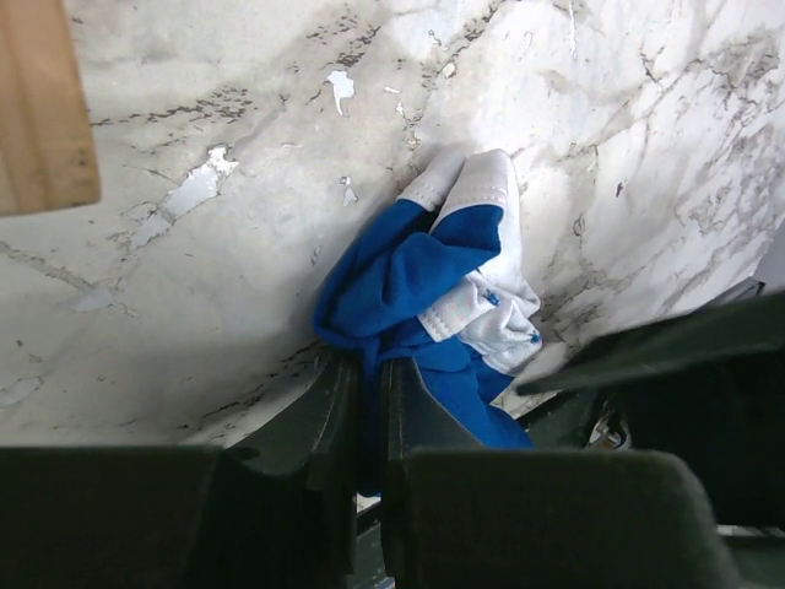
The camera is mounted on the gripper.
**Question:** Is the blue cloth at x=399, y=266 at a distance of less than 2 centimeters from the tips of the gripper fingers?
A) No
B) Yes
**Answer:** A)

